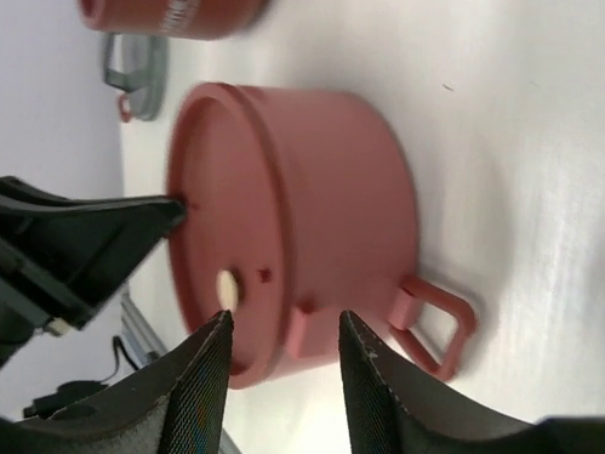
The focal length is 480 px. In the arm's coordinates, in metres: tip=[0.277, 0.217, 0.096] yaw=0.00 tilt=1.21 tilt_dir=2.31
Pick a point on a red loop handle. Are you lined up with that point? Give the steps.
Red loop handle: at (417, 288)
Spot straight below the gripper: (453, 294)
Offset right in the image ≈ -0.017 m
Offset up in the image ≈ 0.001 m
Image right, in the arm's axes = (cos(yaw), sin(yaw)) = (cos(0.00), sin(0.00)) = (1.000, 0.000)
Image up, in the arm's axes = (-sin(yaw), cos(yaw)) = (0.000, 1.000)
Move = offset right × image right + offset up × image up = -0.017 × (1.000, 0.000) + 0.001 × (0.000, 1.000) = (-0.017, 0.001) m
Target = tip + move = (0.277, 0.217) + (-0.017, 0.001) = (0.260, 0.218) m
Length of the move = √((-0.017)² + 0.001²) = 0.017 m
Lined up (within 0.02 m)? 0.017 < 0.02, so yes
